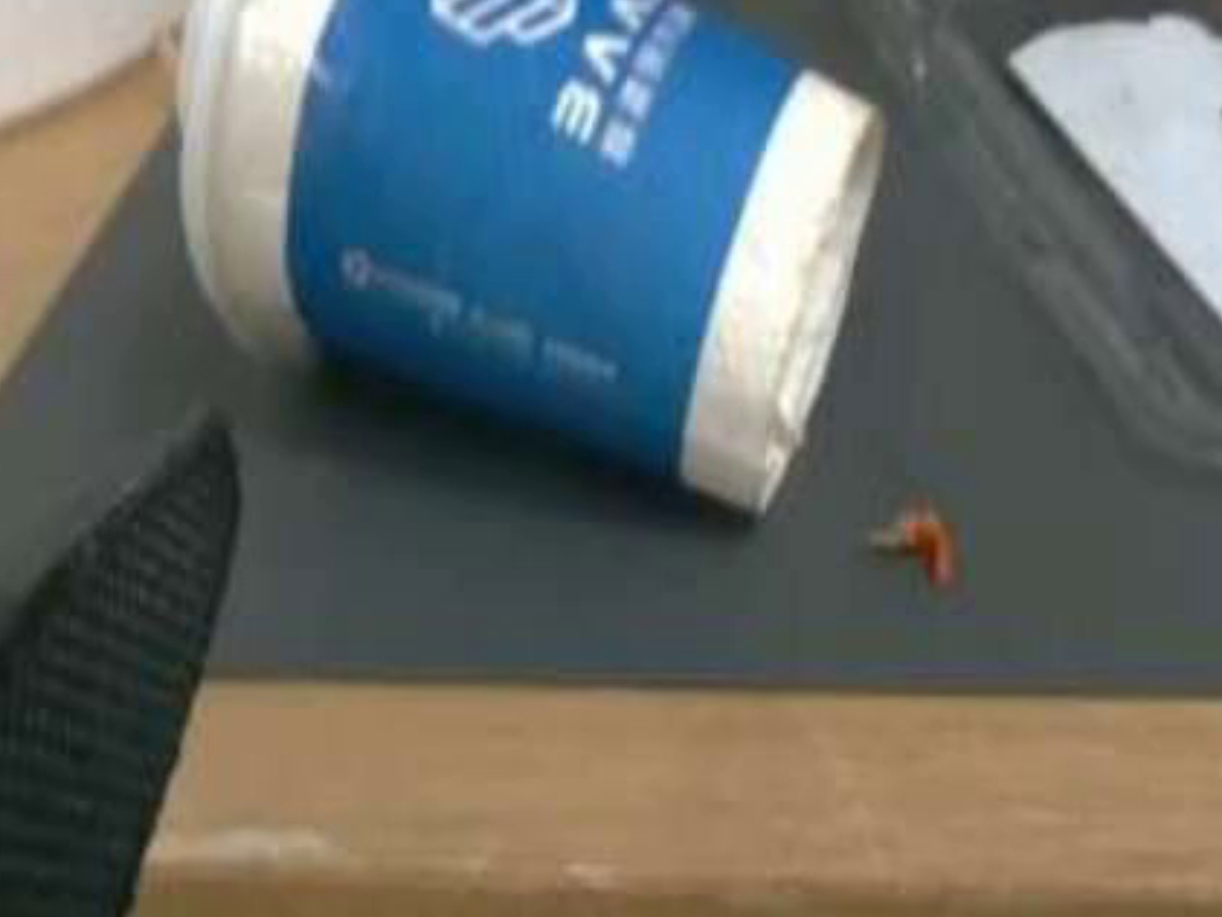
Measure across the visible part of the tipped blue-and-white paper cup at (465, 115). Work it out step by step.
Actual span ≈ 13.5 cm
Opposite edges: (185, 24), (861, 244)
Span in the image = √((861 - 185)² + (244 - 24)²) = 711 px
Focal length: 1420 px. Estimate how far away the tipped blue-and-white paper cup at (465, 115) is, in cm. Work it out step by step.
Depth = focal length · actual span / span in the image = 1420 · 13.5 / 711 = 27.0 cm
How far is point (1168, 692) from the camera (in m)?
0.233
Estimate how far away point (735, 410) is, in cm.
25.0
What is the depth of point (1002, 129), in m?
0.361
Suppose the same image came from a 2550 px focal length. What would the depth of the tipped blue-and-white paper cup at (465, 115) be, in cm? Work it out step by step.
Depth = focal length · actual span / span in the image = 2550 · 13.5 / 711 = 48.4 cm
